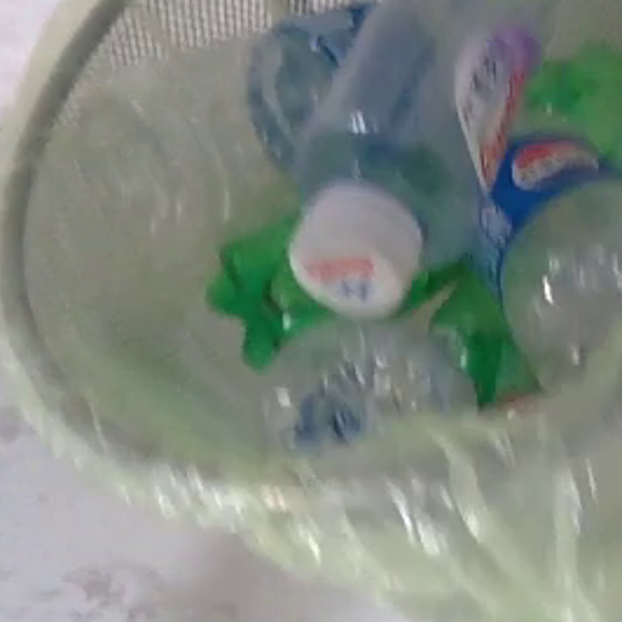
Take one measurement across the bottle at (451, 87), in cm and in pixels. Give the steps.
Real size: about 4.7 cm
Opposite edges: (352, 51), (510, 109)
Apparent size = sqrt((510 - 352)^2 + (109 - 51)^2) = 168 px
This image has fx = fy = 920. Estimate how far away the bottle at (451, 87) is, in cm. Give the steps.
Depth = focal length * real size / apparent size = 920 * 4.7 / 168 = 25.7 cm
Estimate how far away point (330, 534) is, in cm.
18.4
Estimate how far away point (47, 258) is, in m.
0.280
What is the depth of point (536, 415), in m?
0.165
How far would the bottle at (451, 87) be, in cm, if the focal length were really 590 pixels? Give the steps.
Depth = focal length * real size / apparent size = 590 * 4.7 / 168 = 16.5 cm
